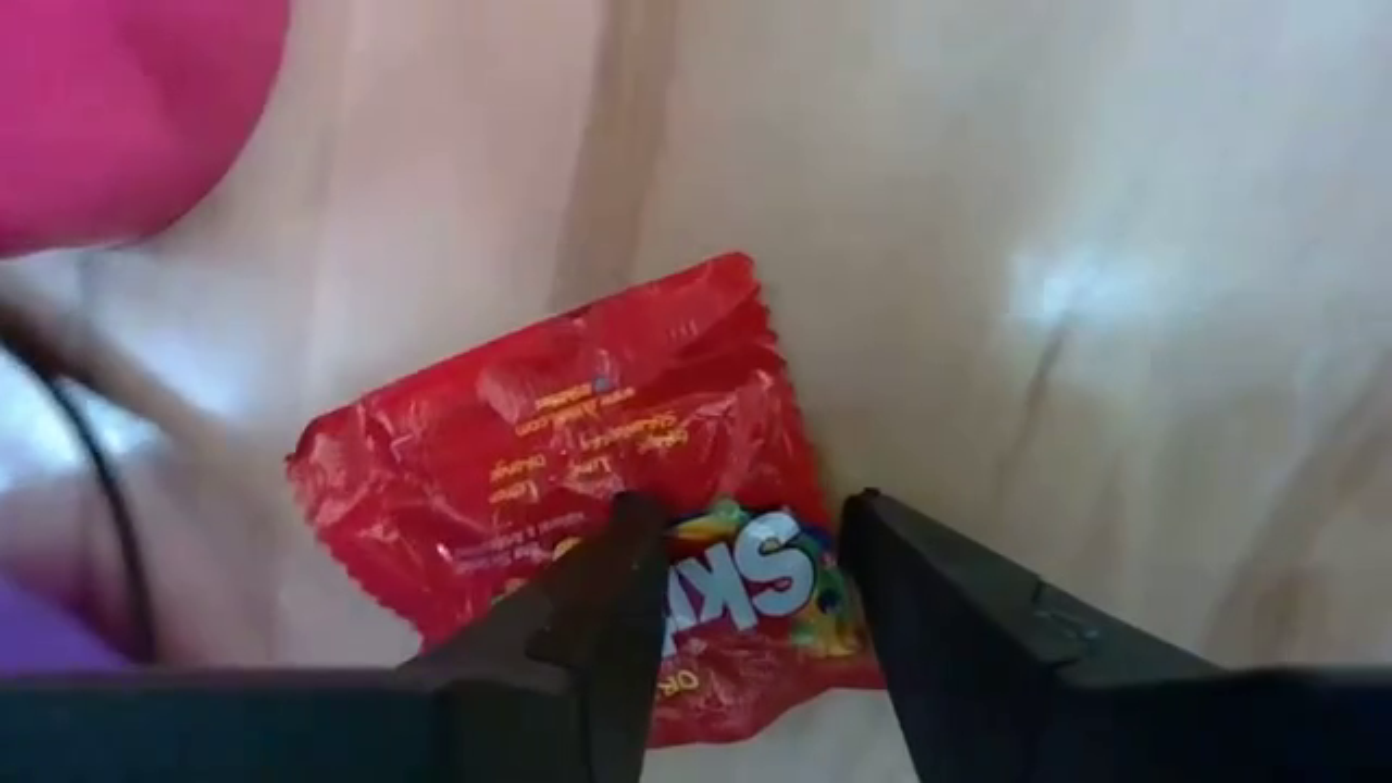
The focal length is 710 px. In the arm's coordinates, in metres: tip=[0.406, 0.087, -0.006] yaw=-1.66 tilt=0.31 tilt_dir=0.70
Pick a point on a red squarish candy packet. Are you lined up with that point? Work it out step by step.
Red squarish candy packet: at (570, 466)
Spot straight below the gripper: (767, 520)
Error right in the picture ≈ -0.027 m
Error up in the picture ≈ 0.010 m
Picture right, in the arm's axes = (cos(yaw), sin(yaw)) = (cos(-1.66), sin(-1.66)) = (-0.089, -0.996)
Picture up, in the arm's axes = (-sin(yaw), cos(yaw)) = (0.996, -0.089)
Move = error right × picture right + error up × picture up = -0.027 × (-0.089, -0.996) + 0.010 × (0.996, -0.089) = (0.012, 0.026) m
Target = tip + move = (0.406, 0.087) + (0.012, 0.026) = (0.418, 0.113) m
Length of the move = √(0.012² + 0.026²) = 0.029 m
Lined up (within 0.02 m)? 0.029 ≥ 0.02, so no
